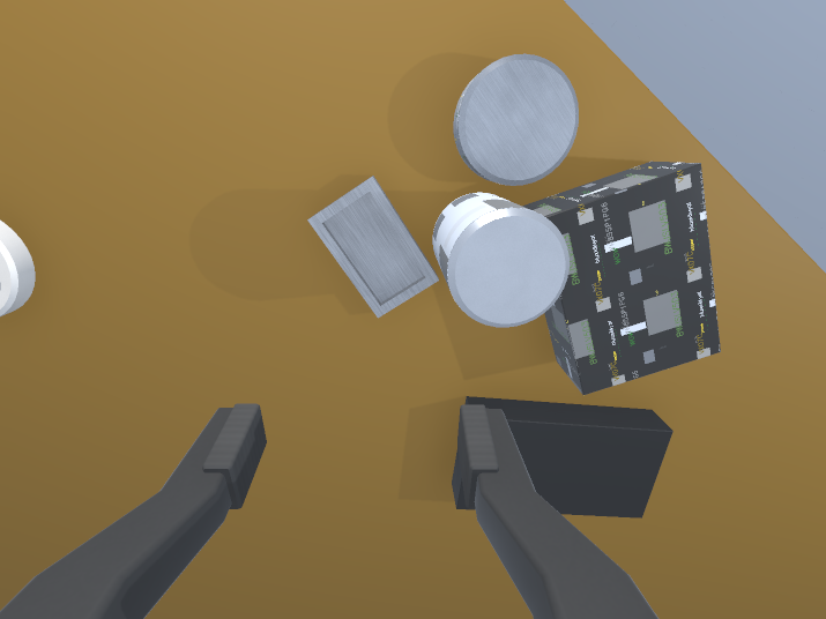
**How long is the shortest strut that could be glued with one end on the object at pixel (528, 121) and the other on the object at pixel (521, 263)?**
Approx. 0.01 m.

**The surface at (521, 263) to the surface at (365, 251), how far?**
Approx. 0.14 m.

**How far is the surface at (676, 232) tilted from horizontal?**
Approx. 0°.

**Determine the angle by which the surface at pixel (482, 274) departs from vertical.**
Approx. 90°.

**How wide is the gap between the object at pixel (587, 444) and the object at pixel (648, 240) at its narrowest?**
Approx. 0.04 m.

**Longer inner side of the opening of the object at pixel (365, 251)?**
Approx. 0.08 m.

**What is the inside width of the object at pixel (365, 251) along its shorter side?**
Approx. 0.04 m.

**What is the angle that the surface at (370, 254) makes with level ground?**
Approx. 0°.

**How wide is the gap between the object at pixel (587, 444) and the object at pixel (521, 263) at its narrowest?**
Approx. 0.11 m.

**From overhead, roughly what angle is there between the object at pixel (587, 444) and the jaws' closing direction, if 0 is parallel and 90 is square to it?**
Approx. 6°.

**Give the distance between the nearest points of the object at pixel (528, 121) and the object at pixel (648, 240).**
Approx. 0.02 m.

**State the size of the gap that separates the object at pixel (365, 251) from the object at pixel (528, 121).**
Approx. 0.06 m.

